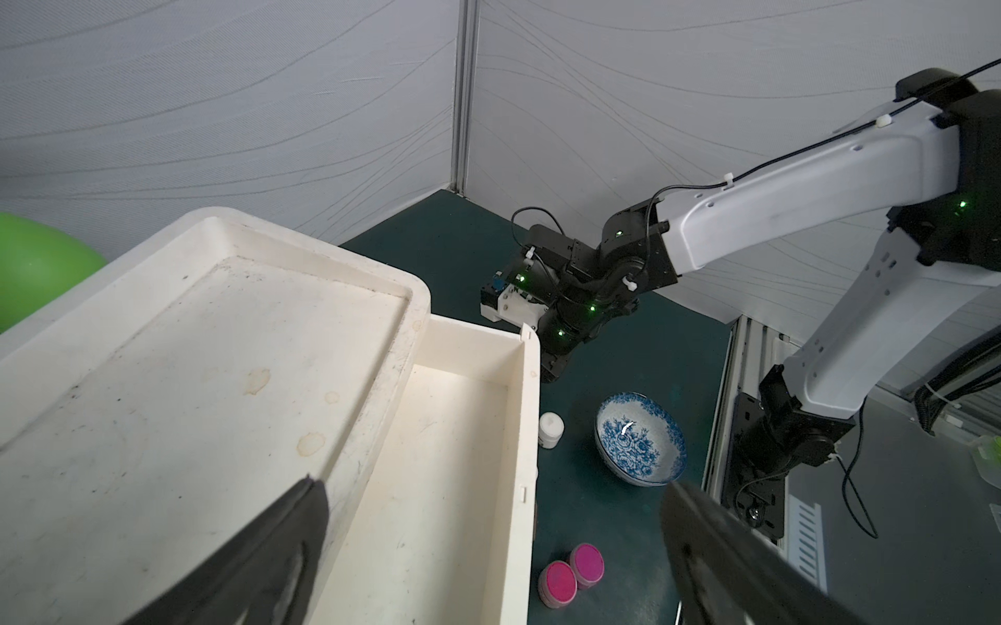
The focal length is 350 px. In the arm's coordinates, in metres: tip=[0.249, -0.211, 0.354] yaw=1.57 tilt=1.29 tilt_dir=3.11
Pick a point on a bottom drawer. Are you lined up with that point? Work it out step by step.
Bottom drawer: at (432, 561)
Spot straight below the gripper: (468, 587)
Gap right in the image ≈ -0.020 m
Gap up in the image ≈ 0.027 m
Image right, in the arm's axes = (cos(yaw), sin(yaw)) = (cos(1.57), sin(1.57)) = (0.001, 1.000)
Image up, in the arm's axes = (-sin(yaw), cos(yaw)) = (-1.000, 0.001)
Move = gap right * image right + gap up * image up = -0.020 * (0.001, 1.000) + 0.027 * (-1.000, 0.001) = (-0.027, -0.020) m
Target = tip + move = (0.249, -0.211) + (-0.027, -0.020) = (0.222, -0.231) m
Distance to move = sqrt((-0.027)^2 + (-0.020)^2) = 0.034 m
Lined up (within 0.02 m)? 0.034 >= 0.02, so no
